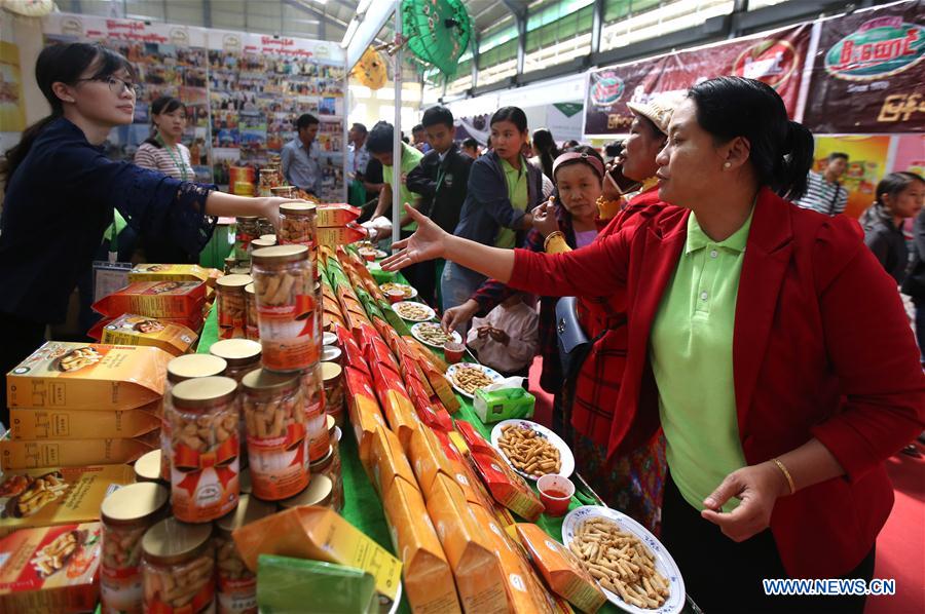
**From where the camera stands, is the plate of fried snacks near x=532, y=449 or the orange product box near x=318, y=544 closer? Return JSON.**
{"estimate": "orange product box"}

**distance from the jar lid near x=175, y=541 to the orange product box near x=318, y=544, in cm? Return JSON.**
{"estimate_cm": 16.2}

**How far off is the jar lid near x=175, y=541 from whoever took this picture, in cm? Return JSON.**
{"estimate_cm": 65.3}

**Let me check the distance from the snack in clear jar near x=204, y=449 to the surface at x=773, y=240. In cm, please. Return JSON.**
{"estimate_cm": 94.9}

